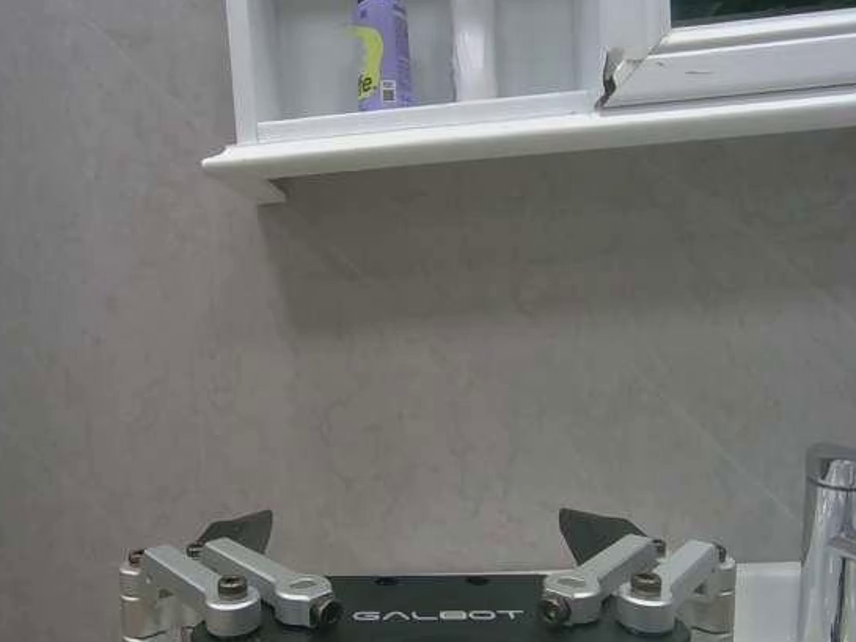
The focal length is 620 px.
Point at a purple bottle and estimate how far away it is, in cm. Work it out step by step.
Location: (380, 18)
Opposite edges: (363, 53), (408, 51)
Apparent span = sqrt((408 - 363)^2 + (53 - 51)^2) = 45 px
Real span: about 3.7 cm
Distance from the camera = focal length * real span / apparent span = 620 * 3.7 / 45 = 51.0 cm
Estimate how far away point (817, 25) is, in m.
0.421
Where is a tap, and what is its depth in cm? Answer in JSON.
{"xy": [839, 548], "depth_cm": 47.5}
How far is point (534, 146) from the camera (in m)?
0.453
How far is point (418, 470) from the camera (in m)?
0.595
